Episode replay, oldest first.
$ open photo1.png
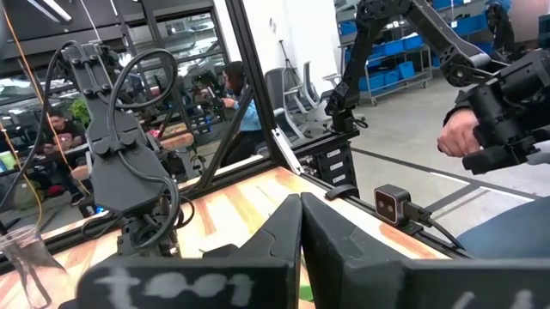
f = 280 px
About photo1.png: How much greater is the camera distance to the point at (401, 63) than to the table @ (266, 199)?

14 feet

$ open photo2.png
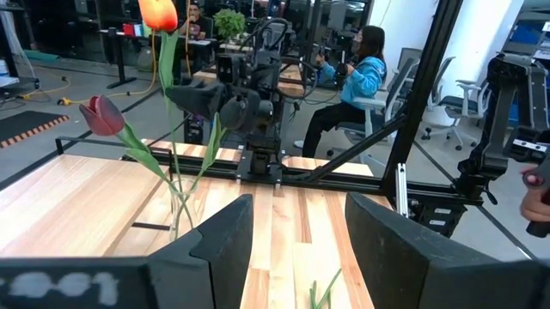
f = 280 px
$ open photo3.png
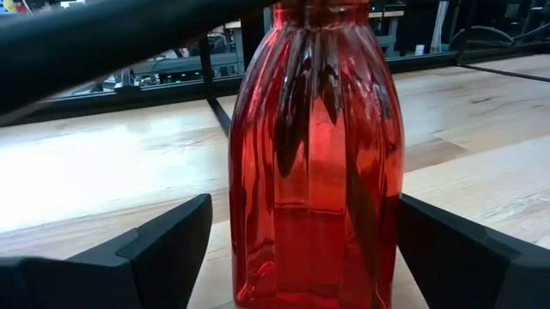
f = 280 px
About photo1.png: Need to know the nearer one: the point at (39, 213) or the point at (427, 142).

The point at (427, 142)

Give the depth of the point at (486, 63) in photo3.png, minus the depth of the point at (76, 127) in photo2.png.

-8 feet

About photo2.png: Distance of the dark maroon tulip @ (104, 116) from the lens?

1 foot

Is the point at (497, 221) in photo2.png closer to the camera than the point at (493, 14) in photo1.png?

Yes

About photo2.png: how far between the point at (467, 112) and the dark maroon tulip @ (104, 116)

14 feet

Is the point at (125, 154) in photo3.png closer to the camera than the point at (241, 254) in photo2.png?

No

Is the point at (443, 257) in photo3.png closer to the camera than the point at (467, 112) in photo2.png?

Yes

